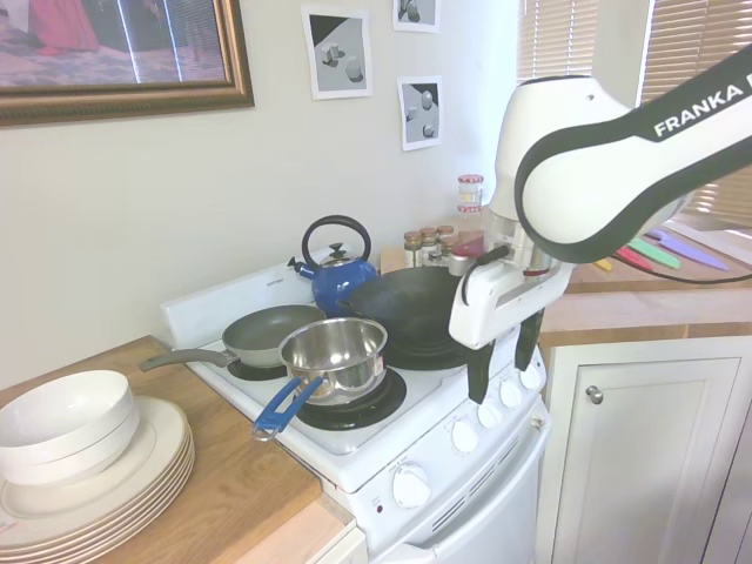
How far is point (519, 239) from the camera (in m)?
0.46
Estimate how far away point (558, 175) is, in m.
0.33
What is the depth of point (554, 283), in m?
0.55
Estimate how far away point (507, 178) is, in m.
0.45
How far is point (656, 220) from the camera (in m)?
0.36
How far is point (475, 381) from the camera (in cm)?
55.1
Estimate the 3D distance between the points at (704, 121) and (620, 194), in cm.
5.9
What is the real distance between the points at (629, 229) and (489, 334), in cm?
19.6
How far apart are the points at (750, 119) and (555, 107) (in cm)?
16.9
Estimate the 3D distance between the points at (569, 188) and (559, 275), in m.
0.25
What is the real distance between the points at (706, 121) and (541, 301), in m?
0.29
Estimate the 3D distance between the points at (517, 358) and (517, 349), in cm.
1.4
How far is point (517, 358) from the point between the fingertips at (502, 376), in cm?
4.0
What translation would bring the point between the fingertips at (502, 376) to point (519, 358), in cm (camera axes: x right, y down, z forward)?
2.9, -1.9, 2.1
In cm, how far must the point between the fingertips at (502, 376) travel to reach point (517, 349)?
4.5
